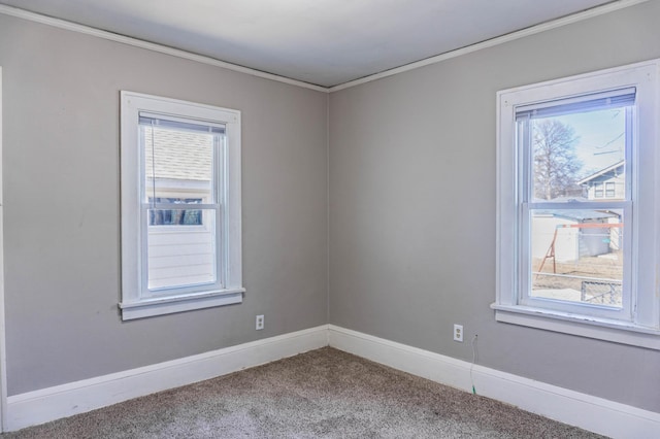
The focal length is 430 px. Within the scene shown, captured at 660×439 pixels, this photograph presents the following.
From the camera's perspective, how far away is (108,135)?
280cm

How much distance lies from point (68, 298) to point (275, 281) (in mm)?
1558

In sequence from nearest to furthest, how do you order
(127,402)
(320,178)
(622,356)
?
(622,356)
(127,402)
(320,178)

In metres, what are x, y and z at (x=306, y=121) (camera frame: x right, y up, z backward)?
(-0.21, 0.90, -3.91)

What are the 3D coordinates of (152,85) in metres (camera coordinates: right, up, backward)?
(-1.23, 0.93, -2.98)

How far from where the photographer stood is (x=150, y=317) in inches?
118

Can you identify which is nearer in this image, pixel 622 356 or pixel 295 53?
pixel 622 356

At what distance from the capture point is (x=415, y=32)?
2.79m

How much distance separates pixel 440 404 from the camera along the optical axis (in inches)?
111

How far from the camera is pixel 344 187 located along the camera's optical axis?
394cm

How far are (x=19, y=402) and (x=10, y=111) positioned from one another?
5.51 ft

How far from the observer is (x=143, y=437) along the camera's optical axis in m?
2.41

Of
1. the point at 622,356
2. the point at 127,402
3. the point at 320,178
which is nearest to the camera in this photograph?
the point at 622,356

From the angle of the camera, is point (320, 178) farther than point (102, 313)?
Yes

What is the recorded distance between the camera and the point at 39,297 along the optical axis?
2568 millimetres

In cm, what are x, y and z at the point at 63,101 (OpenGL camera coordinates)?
(-164, 72, -264)

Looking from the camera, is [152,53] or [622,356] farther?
[152,53]

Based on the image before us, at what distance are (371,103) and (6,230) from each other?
2748 millimetres

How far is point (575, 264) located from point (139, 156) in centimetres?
292

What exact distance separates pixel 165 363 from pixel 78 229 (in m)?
1.10

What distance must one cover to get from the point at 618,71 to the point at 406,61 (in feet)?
4.71

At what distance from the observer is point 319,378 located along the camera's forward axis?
3281mm

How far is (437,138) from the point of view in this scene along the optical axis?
323 centimetres
